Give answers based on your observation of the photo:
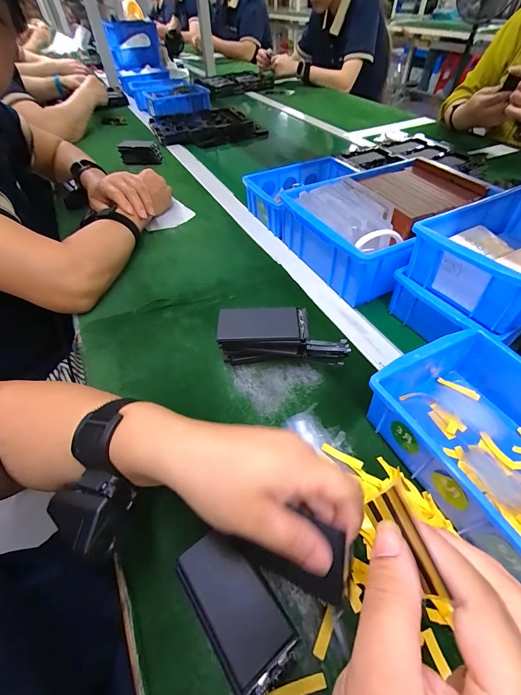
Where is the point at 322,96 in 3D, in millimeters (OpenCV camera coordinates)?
(247, -1001, 1234)

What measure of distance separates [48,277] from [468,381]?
0.484 meters

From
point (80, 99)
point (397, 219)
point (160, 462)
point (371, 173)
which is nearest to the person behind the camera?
point (160, 462)

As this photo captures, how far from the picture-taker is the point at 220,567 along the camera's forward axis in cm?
22.3

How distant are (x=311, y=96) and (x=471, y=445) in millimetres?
1484

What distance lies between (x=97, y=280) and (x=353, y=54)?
1.570m

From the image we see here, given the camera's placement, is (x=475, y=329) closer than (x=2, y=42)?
Yes

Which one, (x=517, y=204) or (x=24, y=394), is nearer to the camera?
(x=24, y=394)

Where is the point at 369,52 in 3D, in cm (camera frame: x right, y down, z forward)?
(45.3, -122.6, 128.6)

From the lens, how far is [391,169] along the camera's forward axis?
1.731ft

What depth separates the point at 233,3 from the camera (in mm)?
1879

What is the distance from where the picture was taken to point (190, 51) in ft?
6.826

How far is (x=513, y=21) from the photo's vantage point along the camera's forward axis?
0.769 m

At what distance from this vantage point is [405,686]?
100 mm

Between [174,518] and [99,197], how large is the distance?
0.519m

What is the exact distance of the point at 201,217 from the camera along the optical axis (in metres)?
0.600

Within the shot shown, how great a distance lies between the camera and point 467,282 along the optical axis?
0.984 ft

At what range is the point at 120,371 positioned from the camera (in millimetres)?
362

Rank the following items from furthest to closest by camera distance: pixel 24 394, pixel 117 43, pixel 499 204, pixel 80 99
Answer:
pixel 117 43
pixel 80 99
pixel 499 204
pixel 24 394

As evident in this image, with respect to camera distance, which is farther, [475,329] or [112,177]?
[112,177]

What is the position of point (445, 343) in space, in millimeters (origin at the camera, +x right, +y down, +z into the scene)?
(170, -4, 285)

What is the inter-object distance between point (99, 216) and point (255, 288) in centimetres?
27.5

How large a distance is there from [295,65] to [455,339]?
159.8cm
